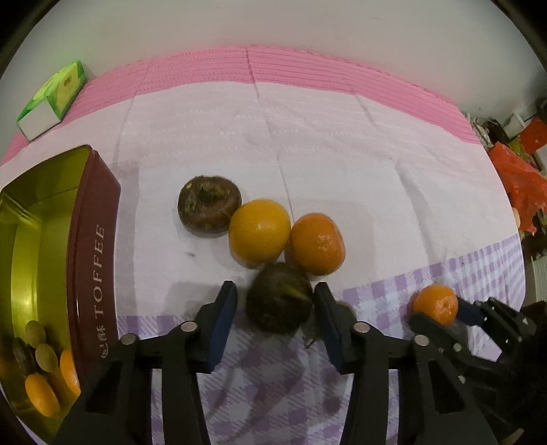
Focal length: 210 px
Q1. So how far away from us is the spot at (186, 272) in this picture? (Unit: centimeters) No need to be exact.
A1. approx. 12 cm

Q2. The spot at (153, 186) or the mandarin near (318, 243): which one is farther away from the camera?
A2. the spot at (153, 186)

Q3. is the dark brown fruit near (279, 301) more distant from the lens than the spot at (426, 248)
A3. nope

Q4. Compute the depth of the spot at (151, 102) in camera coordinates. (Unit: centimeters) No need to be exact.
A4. approx. 18 cm

